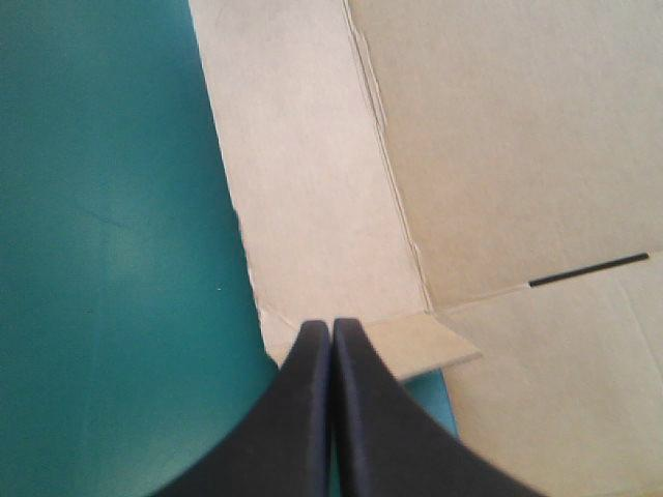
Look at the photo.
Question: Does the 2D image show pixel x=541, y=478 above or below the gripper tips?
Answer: Below.

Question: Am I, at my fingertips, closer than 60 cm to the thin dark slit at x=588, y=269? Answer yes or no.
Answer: Yes.

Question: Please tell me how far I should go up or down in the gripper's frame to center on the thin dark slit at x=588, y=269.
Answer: 6.1 cm down.

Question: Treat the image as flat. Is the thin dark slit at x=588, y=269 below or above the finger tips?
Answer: Above.

